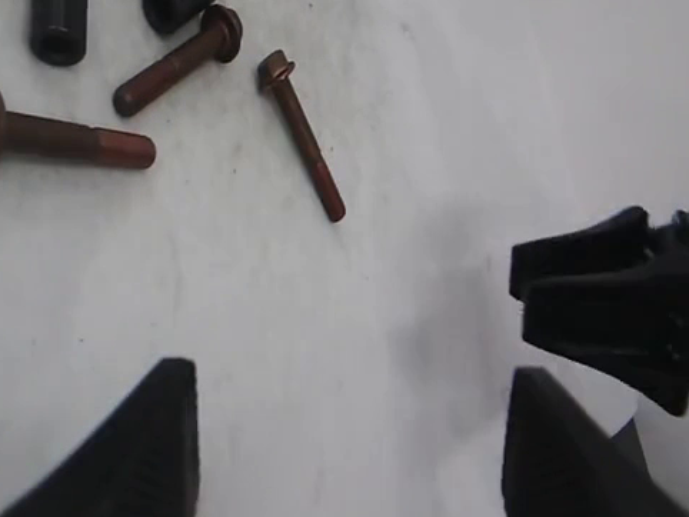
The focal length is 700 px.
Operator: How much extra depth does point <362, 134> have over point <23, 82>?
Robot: approx. 136mm
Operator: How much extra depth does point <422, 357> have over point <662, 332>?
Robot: approx. 63mm
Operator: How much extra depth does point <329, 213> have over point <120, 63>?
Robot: approx. 65mm
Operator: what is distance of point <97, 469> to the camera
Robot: approx. 88mm
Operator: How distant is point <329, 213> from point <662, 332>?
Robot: approx. 122mm
